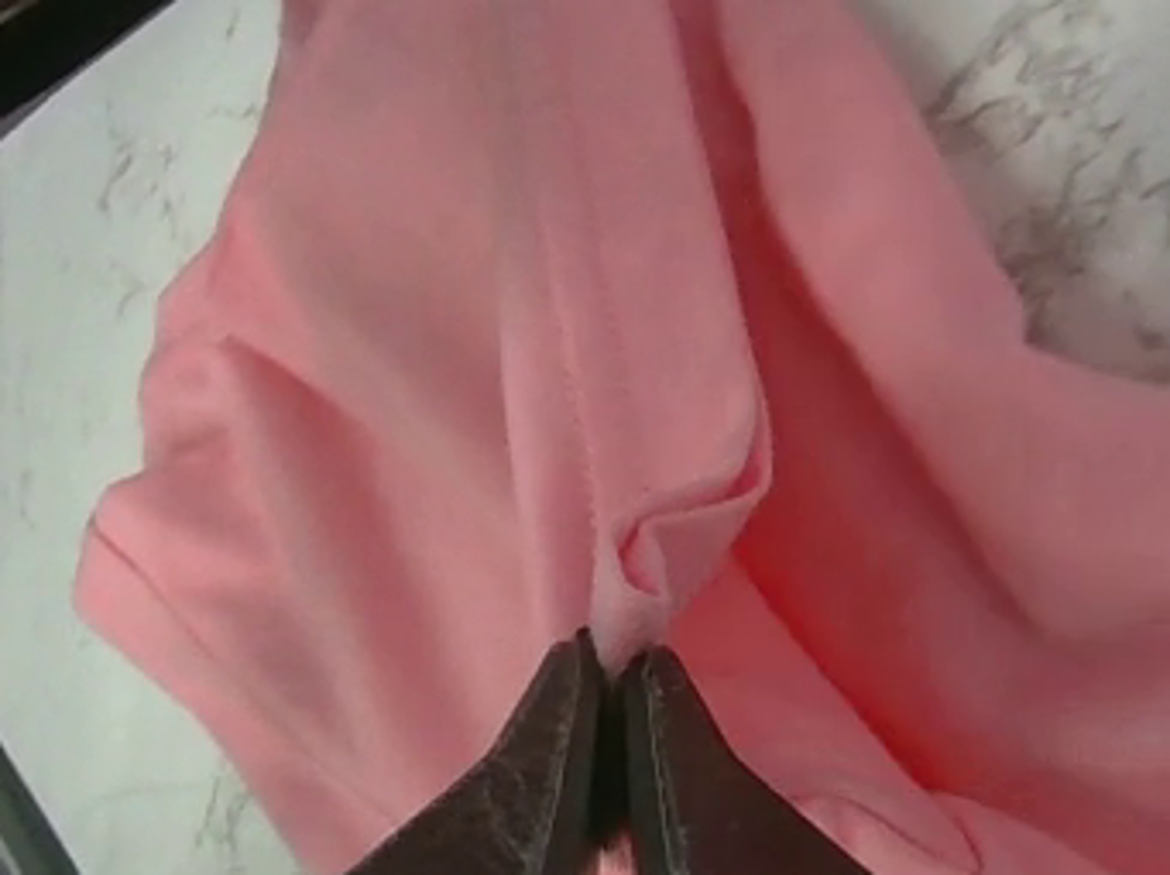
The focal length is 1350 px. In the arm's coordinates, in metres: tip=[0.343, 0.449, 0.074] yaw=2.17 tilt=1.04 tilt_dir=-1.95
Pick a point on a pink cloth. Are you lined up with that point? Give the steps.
Pink cloth: pixel (595, 307)
Where the gripper would land if lowered straight down: (875, 621)
Error right in the picture: about -0.023 m
Error up in the picture: about 0.043 m
Picture right, in the arm's axes = (cos(yaw), sin(yaw)) = (cos(2.17), sin(2.17)) = (-0.564, 0.826)
Picture up, in the arm's axes = (-sin(yaw), cos(yaw)) = (-0.826, -0.564)
Move = error right * picture right + error up * picture up = -0.023 * (-0.564, 0.826) + 0.043 * (-0.826, -0.564) = (-0.023, -0.043) m
Target = tip + move = (0.343, 0.449) + (-0.023, -0.043) = (0.320, 0.406) m
Distance to move = sqrt((-0.023)^2 + (-0.043)^2) = 0.049 m
Lined up (within 0.02 m)? 0.049 >= 0.02, so no
